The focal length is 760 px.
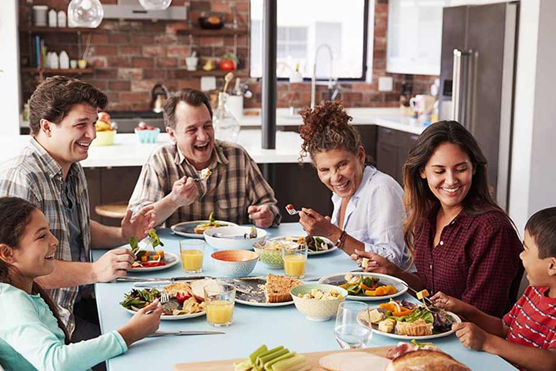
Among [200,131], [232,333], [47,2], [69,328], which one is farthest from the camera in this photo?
[47,2]

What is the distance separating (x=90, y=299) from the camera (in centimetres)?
288

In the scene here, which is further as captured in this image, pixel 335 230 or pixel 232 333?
pixel 335 230

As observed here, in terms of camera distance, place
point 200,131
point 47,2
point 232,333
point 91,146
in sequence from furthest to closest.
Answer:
point 47,2 > point 91,146 > point 200,131 > point 232,333

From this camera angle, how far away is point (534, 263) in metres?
2.03

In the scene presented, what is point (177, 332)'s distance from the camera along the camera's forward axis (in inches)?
77.0

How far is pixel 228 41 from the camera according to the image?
7220 mm

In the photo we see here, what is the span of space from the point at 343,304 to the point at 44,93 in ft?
4.77

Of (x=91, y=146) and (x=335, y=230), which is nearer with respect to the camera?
(x=335, y=230)

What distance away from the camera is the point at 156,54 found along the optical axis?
7.06m

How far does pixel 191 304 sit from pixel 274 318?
0.23 metres

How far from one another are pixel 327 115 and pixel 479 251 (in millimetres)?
814

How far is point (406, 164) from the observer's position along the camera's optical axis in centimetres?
259

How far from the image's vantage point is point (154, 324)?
1.90m

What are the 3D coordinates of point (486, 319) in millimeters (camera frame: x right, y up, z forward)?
(596, -383, 2176)

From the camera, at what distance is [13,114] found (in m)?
6.31

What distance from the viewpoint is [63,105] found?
2.68 metres

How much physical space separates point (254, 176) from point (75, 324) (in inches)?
44.0

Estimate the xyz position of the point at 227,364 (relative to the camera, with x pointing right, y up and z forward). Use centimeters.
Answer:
(-11, -38, 164)

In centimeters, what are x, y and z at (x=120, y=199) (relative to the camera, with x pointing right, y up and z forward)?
(-98, -9, 480)

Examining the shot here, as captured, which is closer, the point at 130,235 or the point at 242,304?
the point at 242,304

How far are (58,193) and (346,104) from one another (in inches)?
208

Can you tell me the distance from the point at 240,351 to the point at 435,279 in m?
0.93
